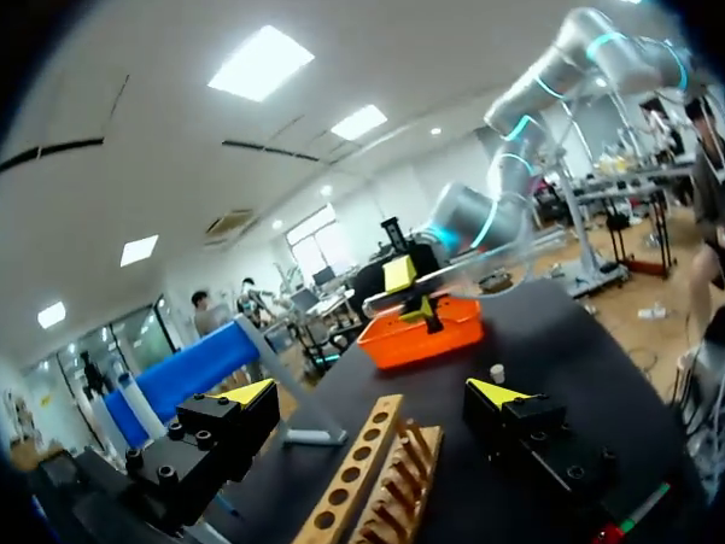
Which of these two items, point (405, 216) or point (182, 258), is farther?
point (405, 216)

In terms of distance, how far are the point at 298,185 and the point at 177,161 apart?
250.2cm

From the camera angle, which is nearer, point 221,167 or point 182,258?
point 221,167

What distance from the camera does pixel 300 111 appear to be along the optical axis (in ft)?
7.271

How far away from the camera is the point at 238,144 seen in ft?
7.153

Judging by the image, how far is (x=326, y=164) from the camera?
388.3 cm

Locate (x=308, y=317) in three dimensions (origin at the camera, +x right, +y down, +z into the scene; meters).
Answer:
(-0.464, 0.388, 2.133)

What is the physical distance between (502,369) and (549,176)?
218.16 inches

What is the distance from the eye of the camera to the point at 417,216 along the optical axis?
514.5 centimetres

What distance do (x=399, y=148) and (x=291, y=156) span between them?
85.75 inches

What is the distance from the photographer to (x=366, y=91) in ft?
7.536

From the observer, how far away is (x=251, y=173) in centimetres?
293.4

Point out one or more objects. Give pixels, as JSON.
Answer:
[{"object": "rack", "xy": [369, 487]}]

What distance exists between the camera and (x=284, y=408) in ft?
7.577

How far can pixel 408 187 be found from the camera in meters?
5.101

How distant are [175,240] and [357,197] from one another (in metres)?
3.813

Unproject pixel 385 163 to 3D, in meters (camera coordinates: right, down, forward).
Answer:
(0.443, -2.176, 4.791)
